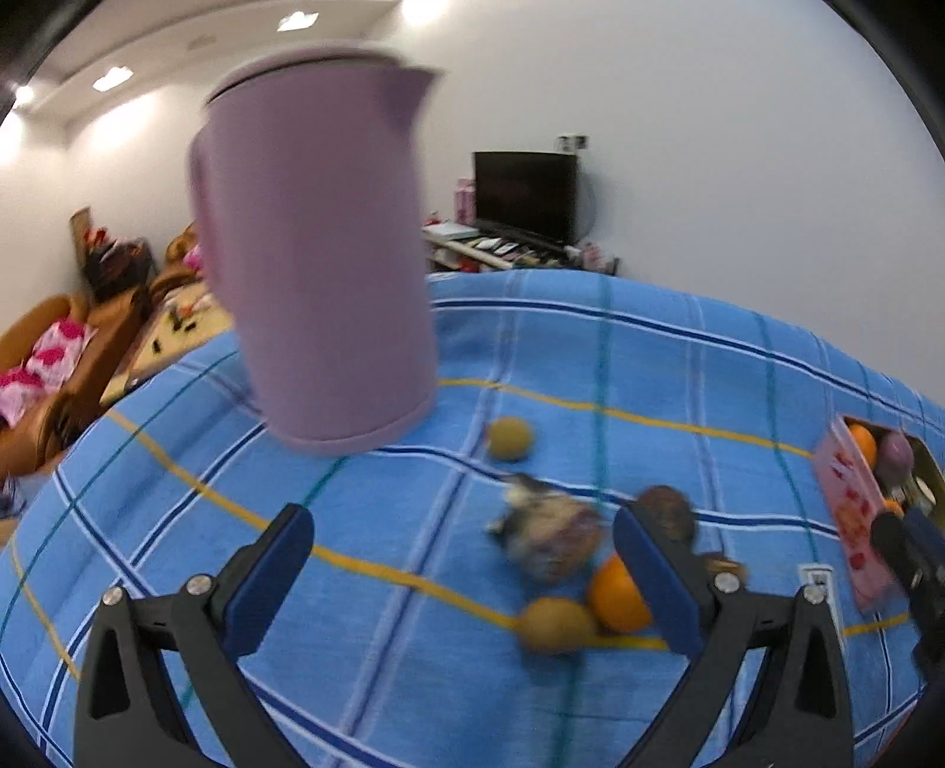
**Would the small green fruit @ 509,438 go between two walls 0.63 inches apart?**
no

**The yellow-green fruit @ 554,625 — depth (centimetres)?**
The estimated depth of the yellow-green fruit @ 554,625 from the camera is 11.5 centimetres.

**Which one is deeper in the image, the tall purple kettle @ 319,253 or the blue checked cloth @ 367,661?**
When the blue checked cloth @ 367,661 and the tall purple kettle @ 319,253 are compared by camera distance, the farther is the tall purple kettle.

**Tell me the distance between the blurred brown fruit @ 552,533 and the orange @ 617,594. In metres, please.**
The distance from the blurred brown fruit @ 552,533 to the orange @ 617,594 is 0.037 metres.

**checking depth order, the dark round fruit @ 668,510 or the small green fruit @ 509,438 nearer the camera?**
For the dark round fruit @ 668,510 versus the small green fruit @ 509,438, closer to the camera is the dark round fruit.

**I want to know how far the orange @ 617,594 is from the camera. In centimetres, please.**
The camera is separated from the orange @ 617,594 by 11.7 centimetres.

